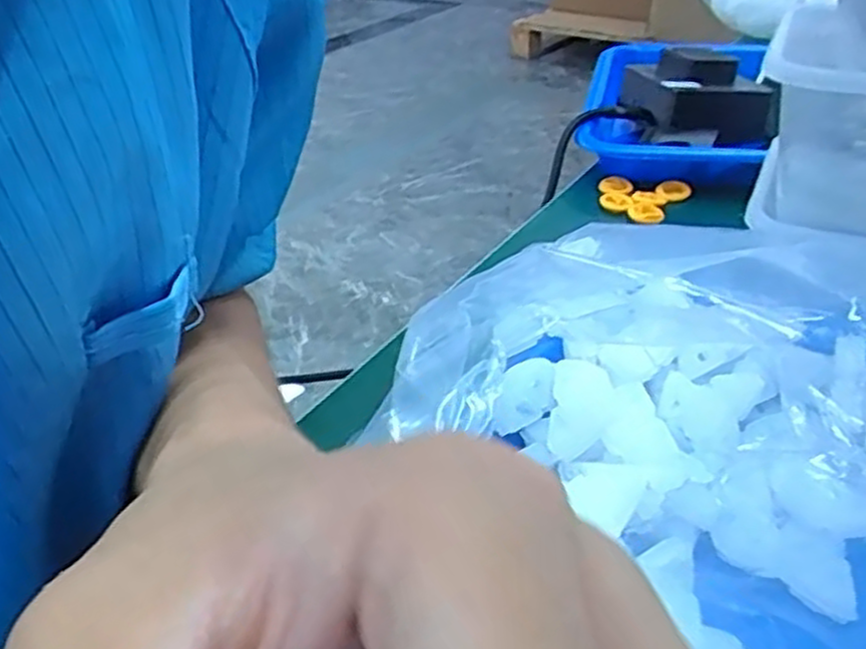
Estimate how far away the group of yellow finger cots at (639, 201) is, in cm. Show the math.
Endpoints: (597, 187), (691, 194)
Physical size ≈ 5.5 cm
Size in pixels = √((691 - 597)² + (194 - 187)²) = 94 px
Focal length ≈ 790 px
Depth = focal length × physical size / size in pixels = 790 × 5.5 / 94 = 46.2 cm
